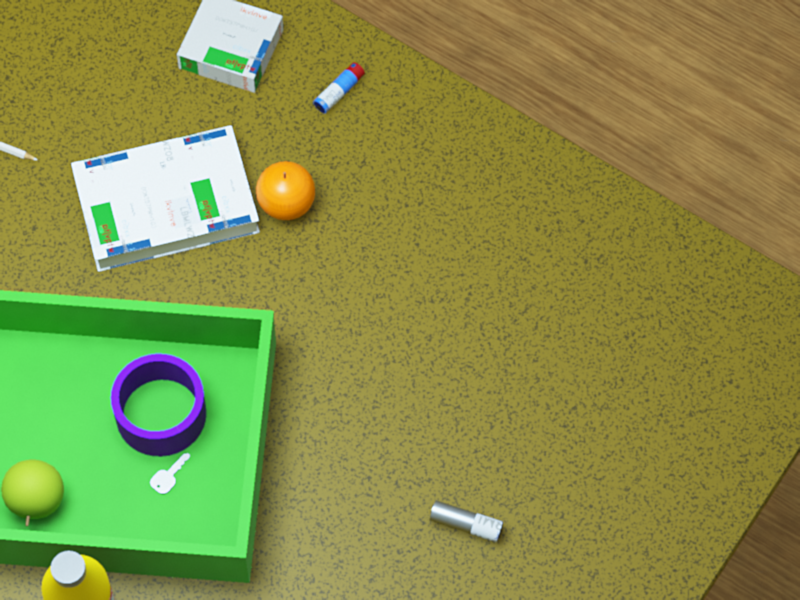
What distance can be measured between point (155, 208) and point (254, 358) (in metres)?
0.194

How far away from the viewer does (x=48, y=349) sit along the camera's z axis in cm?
226.8

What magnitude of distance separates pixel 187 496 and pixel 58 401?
0.169m

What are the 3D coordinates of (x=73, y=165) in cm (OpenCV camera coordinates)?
(-34.4, -14.2, 233.4)

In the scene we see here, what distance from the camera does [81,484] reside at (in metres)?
2.204

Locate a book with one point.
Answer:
(165, 198)

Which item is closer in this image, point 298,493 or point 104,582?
point 104,582

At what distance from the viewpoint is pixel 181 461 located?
7.260ft

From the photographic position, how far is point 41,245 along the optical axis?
2.323 m

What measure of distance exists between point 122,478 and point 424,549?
0.309 meters

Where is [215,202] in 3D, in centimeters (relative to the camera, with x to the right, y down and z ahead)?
(-19.3, -10.2, 231.7)

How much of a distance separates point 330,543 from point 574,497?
24.7 cm

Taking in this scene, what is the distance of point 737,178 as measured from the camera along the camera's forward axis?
3.280 meters

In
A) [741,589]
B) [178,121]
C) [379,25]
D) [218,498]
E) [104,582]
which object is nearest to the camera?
[104,582]

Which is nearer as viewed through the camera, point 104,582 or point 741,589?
point 104,582

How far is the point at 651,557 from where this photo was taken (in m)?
2.182

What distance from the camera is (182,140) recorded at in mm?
2349

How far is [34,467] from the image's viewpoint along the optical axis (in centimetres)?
215.0
